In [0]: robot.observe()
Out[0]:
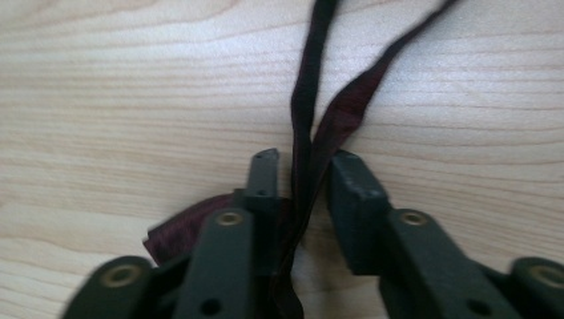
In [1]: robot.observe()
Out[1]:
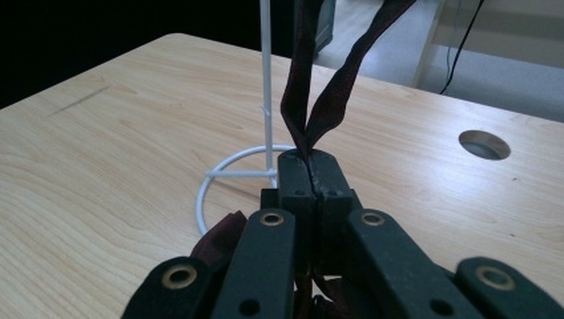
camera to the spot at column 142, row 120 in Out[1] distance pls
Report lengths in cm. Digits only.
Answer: 35.3
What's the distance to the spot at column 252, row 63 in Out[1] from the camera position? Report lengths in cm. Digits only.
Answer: 45.6
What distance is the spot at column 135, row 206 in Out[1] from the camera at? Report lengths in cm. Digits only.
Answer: 25.5
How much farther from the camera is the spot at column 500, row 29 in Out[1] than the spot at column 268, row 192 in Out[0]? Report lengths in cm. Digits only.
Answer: 102.9
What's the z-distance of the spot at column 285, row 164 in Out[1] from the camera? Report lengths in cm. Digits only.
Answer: 10.7
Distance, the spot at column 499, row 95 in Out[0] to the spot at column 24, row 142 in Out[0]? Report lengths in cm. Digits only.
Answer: 19.5
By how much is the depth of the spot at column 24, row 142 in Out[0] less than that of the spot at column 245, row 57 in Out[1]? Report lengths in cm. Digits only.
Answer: 34.3
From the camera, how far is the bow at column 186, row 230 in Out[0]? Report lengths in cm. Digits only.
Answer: 10.0
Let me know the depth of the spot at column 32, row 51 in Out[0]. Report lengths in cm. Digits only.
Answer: 12.3
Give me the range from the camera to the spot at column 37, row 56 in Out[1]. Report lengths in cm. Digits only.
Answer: 78.4
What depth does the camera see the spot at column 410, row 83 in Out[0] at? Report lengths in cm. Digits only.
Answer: 10.2
